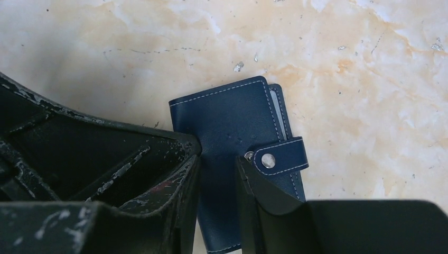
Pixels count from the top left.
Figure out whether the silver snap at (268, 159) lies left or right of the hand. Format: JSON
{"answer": "right"}

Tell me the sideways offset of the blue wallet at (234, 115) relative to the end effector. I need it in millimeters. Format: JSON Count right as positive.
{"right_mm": 11}

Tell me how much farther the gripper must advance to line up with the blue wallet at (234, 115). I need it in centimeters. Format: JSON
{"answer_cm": 2.5}

